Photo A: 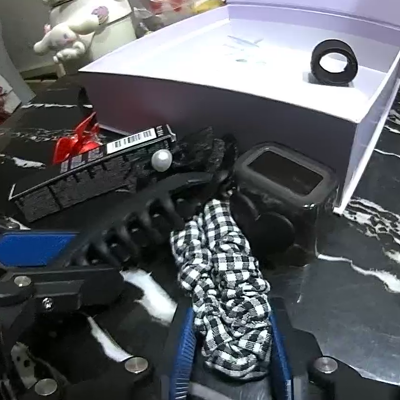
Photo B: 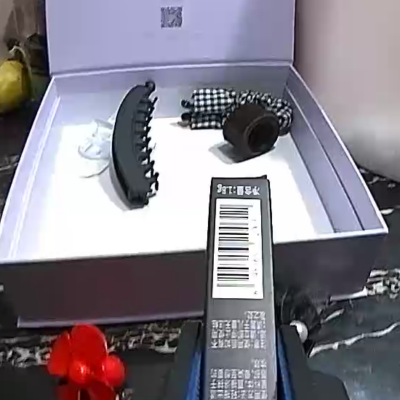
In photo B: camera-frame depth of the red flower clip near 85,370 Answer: 20.5cm
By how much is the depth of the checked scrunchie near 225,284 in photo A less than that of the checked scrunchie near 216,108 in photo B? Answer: 27.1cm
